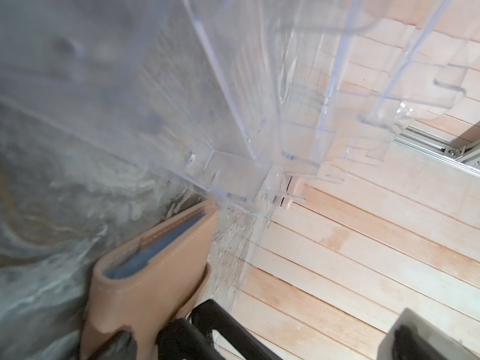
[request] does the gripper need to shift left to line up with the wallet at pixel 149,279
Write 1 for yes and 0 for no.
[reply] 1
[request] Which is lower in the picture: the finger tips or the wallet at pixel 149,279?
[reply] the finger tips
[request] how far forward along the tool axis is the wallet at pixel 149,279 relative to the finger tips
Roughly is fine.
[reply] 1 centimeter
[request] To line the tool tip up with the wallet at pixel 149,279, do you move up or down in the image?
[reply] up
